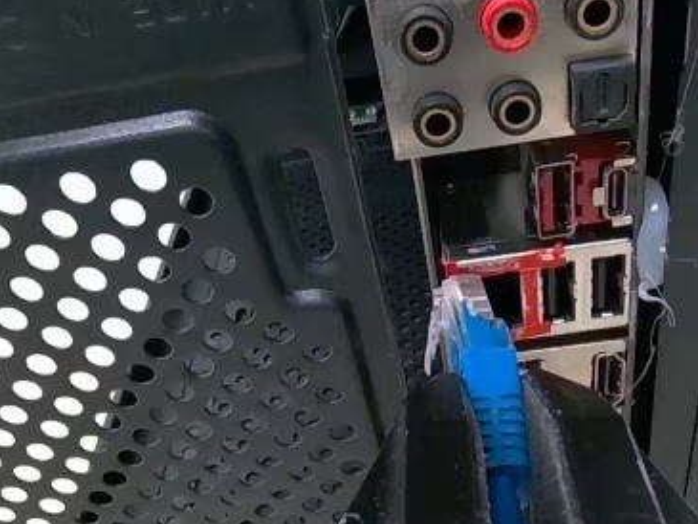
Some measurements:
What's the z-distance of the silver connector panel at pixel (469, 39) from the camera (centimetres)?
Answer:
10.5 cm
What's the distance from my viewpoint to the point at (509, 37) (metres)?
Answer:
0.105 m
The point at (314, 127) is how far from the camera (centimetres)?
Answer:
11.1 cm
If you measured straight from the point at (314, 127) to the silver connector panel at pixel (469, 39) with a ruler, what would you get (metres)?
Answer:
0.025 m
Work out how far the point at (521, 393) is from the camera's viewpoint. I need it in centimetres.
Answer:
9.1 cm
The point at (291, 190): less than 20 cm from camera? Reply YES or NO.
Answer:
YES
